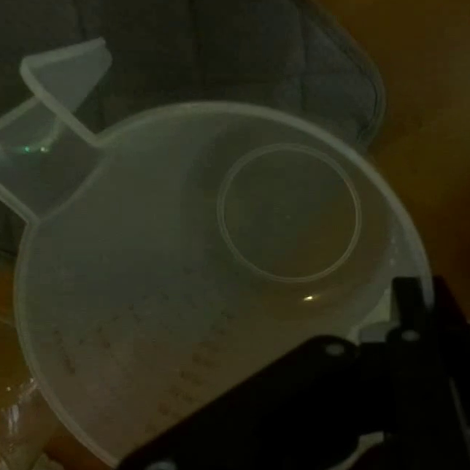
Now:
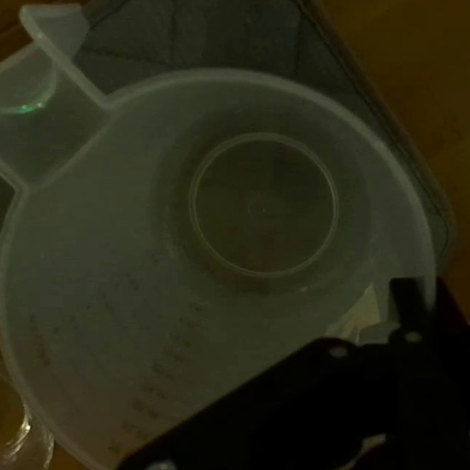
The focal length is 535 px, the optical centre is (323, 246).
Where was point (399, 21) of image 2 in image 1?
[372, 24]
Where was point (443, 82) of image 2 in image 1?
[407, 79]
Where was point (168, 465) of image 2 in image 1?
on the gripper
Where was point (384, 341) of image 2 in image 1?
on the gripper
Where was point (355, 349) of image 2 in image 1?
on the gripper
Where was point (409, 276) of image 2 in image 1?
on the gripper
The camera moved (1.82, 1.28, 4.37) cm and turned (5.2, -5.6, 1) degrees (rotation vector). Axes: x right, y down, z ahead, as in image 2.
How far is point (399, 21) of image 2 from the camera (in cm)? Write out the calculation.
Match in image 1: (372, 24)
Lens distortion: small
Corrected for the turn = (372, 24) rotated by (-5.2, 5.6, -1) degrees = (419, 75)
Parallax in y = 75 - 21 = 54 px
Pixels from centre = 75 - 246 = -171 px
Depth = (focal length · move down - pixels from centre · move ahead) / parallax = (535 · 1.28 - (-171) · 4.37) / 54 = (684.8 - (-747.27)) / 54 = 1432.07 / 54 = 26.5 cm
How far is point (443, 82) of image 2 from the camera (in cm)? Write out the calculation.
Match in image 1: (407, 79)
Lens distortion: small
Corrected for the turn = (407, 79) rotated by (-5.2, 5.6, -1) degrees = (456, 126)
Parallax in y = 126 - 82 = 44 px
Pixels from centre = 126 - 246 = -120 px
Depth = (focal length · move down - pixels from centre · move ahead) / parallax = (535 · 1.28 - (-120) · 4.37) / 44 = (684.8 - (-524.4)) / 44 = 1209.2 / 44 = 27.5 cm
